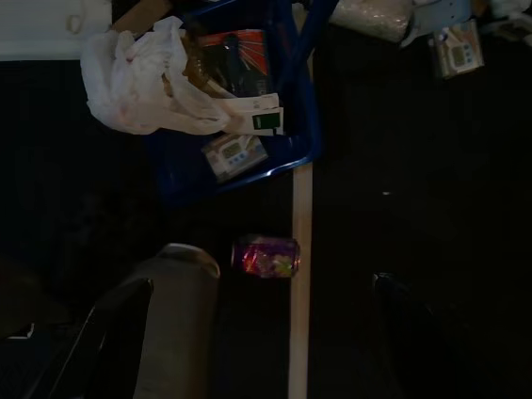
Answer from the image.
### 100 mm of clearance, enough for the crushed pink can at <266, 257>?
yes

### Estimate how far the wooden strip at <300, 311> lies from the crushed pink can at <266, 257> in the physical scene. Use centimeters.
about 13 cm

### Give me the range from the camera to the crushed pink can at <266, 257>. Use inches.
about 23 in

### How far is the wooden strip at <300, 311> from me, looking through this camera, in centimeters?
about 64 cm

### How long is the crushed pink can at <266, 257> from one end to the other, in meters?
about 0.11 m

